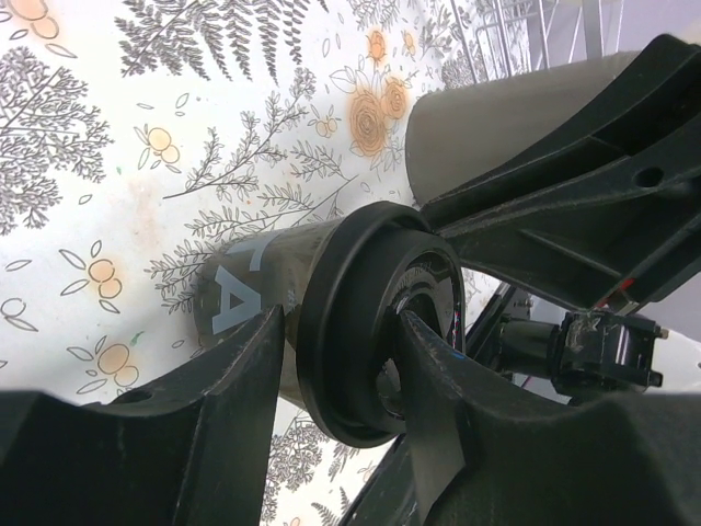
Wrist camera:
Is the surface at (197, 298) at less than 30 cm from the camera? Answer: yes
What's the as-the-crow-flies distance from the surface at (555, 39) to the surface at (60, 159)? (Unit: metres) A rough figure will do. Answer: 0.61 m
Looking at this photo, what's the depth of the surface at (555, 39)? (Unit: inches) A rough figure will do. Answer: 22 in
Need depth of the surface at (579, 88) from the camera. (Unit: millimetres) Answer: 259 mm
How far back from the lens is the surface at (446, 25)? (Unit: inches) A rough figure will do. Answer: 15 in
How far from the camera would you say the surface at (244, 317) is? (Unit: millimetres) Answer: 167 mm
